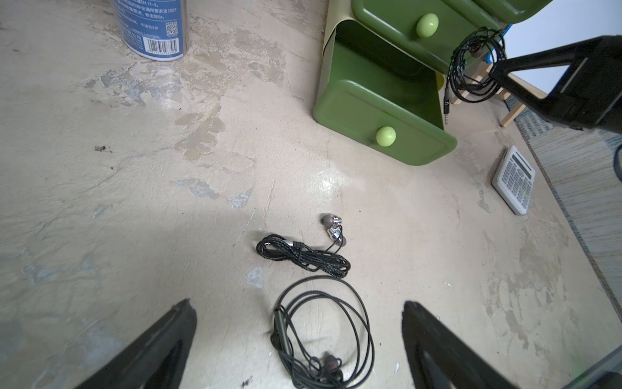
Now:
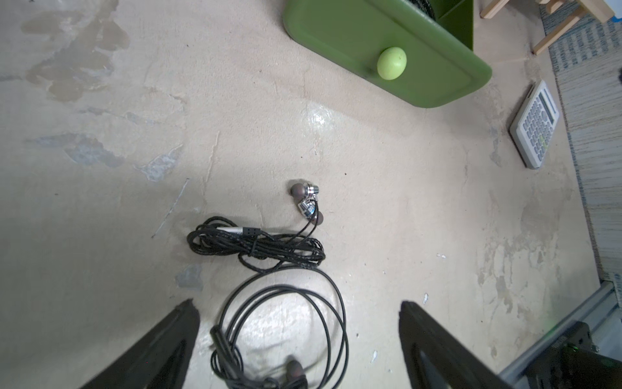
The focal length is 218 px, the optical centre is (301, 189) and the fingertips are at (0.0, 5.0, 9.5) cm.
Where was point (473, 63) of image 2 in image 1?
[443, 135]
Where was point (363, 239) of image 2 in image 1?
[378, 262]
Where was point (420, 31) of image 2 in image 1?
[402, 117]
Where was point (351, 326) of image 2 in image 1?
[375, 335]
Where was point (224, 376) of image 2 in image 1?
[281, 352]
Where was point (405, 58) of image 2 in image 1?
[395, 133]
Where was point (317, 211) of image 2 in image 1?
[341, 235]
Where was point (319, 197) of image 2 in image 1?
[342, 226]
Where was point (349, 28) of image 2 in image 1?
[355, 116]
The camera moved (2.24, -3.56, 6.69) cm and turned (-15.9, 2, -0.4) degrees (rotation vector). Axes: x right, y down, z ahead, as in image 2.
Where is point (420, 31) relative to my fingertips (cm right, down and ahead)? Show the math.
In image 1: (402, 117)
Lens distortion: small
Without the rotation = (402, 117) rotated by (15.9, -2, 0.4) degrees = (407, 44)
Parallax in x = 407 - 420 = -13 px
Pixels from centre = 407 - 301 = 106 px
Depth = (focal length * move right - pixels from centre * move ahead) / parallax = (218 * 2.24 - 106 * 6.69) / (-13) = (488.32 - 709.14) / (-13) = -220.82 / (-13) = 17.0 cm
Right of the camera: about 9.4 cm
Down from the camera: about -11.5 cm
From the fingertips = (right, down, depth) - fingertips = (9.4, -11.5, 17.0) - (0.0, 5.0, 9.5) = (9.4, -16.5, 7.5) cm
Would the fingertips close on that exact spot? no
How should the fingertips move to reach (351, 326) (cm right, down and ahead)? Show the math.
In image 1: (375, 335)
Lens distortion: small
Without the rotation = (375, 335) rotated by (15.9, -2, 0.4) degrees = (357, 259)
Parallax in y = 259 - 326 = -67 px
Pixels from centre = 259 - 189 = 70 px
Depth = (focal length * move down - pixels from centre * move ahead) / parallax = (218 * (-3.56) - 70 * 6.69) / (-67) = (-776.08 - 468.3) / (-67) = -1244.38 / (-67) = 18.6 cm
Right of the camera: about 4.3 cm
Down from the camera: about 11.0 cm
From the fingertips = (right, down, depth) - fingertips = (4.3, 11.0, 18.6) - (0.0, 5.0, 9.5) = (4.3, 6.0, 9.1) cm
Would the fingertips close on that exact spot? no
